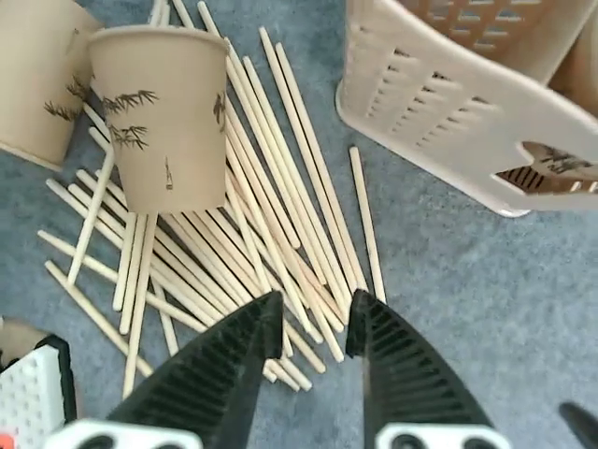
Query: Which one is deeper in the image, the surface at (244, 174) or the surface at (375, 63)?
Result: The surface at (244, 174)
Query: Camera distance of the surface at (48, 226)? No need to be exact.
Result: 274 mm
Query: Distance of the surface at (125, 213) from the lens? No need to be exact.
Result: 271 mm
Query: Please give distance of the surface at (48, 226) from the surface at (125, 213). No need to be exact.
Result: 53 mm
